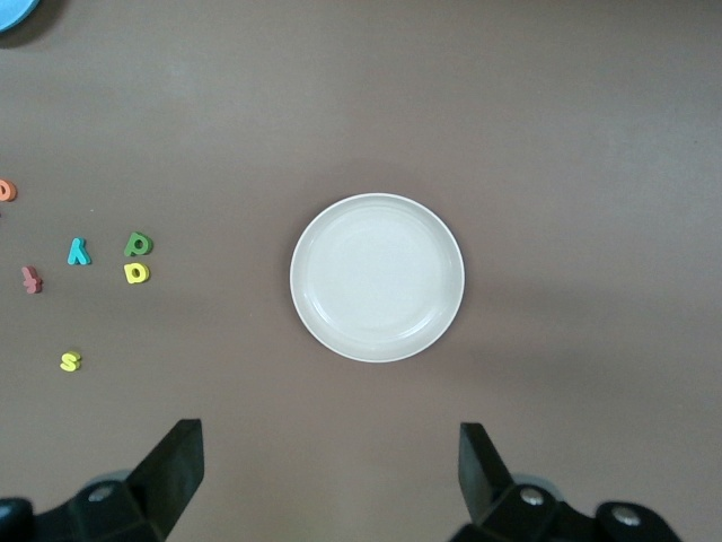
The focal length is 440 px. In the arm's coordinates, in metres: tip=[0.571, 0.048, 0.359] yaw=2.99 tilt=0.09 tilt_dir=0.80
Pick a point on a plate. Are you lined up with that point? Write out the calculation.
Plate: at (377, 264)
Going straight down, the gripper lands at: (368, 265)
Offset right in the picture ≈ 0.011 m
Offset up in the picture ≈ 0.001 m
Picture right, in the arm's axes = (cos(yaw), sin(yaw)) = (cos(2.99), sin(2.99)) = (-0.989, 0.151)
Picture up, in the arm's axes = (-sin(yaw), cos(yaw)) = (-0.151, -0.989)
Move = offset right * picture right + offset up * picture up = 0.011 * (-0.989, 0.151) + 0.001 * (-0.151, -0.989) = (-0.011, 0.001) m
Goal = tip + move = (0.571, 0.048) + (-0.011, 0.001) = (0.560, 0.049) m
Distance to move = sqrt((-0.011)^2 + 0.001^2) = 0.011 m
Lined up (within 0.02 m)? 0.011 < 0.02, so yes
